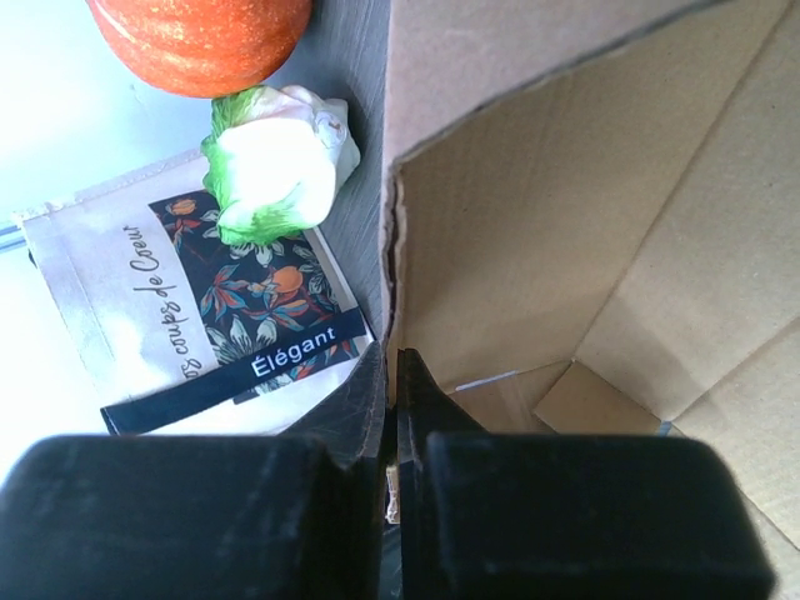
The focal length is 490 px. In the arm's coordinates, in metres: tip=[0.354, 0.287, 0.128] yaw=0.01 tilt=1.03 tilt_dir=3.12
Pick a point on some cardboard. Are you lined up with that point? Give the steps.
Cardboard: pixel (590, 209)
Spot straight below the gripper: (568, 273)
Error right in the image ≈ 0.000 m
Error up in the image ≈ 0.029 m
Image right, in the arm's axes = (cos(yaw), sin(yaw)) = (cos(0.01), sin(0.01)) = (1.000, 0.010)
Image up, in the arm's axes = (-sin(yaw), cos(yaw)) = (-0.010, 1.000)
Move = error right · image right + error up · image up = 0.000 · (1.000, 0.010) + 0.029 · (-0.010, 1.000) = (0.000, 0.029) m
Goal = tip + move = (0.354, 0.287) + (0.000, 0.029) = (0.354, 0.316) m
Distance to move = √(0.000² + 0.029²) = 0.029 m
Lined up (within 0.02 m)? 0.029 ≥ 0.02, so no
